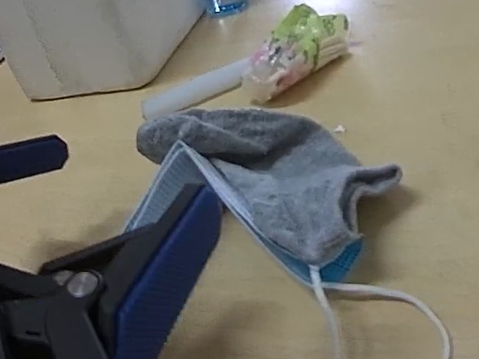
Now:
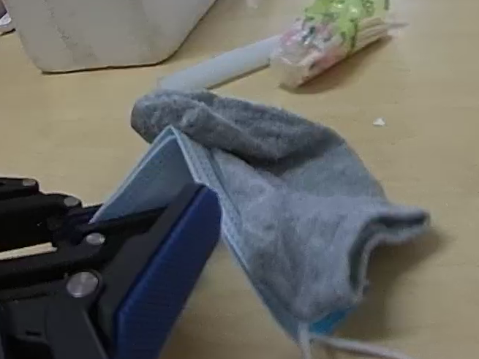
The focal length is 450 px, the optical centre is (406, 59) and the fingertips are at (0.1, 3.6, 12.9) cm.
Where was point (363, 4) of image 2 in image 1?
[324, 25]
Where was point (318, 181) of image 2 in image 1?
[305, 165]
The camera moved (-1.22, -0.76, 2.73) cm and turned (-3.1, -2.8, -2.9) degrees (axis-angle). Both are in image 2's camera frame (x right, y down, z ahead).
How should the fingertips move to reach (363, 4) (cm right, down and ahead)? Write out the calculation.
Same point in image 1: (324, 25)
Lens distortion: small
With the camera's turn undone = (324, 25) rotated by (3.1, 2.8, 2.9) degrees = (349, -3)
Shift in x = 349 - 363 = -14 px
Pixels from centre = 349 - 406 = -57 px
Depth = (focal length · move right - pixels from centre · move ahead) / shift = (450 · (-1.22) - (-57) · 2.73) / (-14) = (-549 - (-155.61)) / (-14) = -393.39 / (-14) = 28.1 cm
Right of the camera = (x - centre x) · depth / focal length = (363 - 406) · 28.1 / 450 = -2.7 cm
Down from the camera = (y - centre y) · depth / focal length = (4 - 59) · 28.1 / 450 = -3.4 cm
Offset = (right, down, depth) - fingertips = (-2.7, -3.4, 28.1) - (0.1, 3.6, 12.9) = (-2.8, -7.0, 15.2) cm
If I closed now, would that point be between the fingertips? no
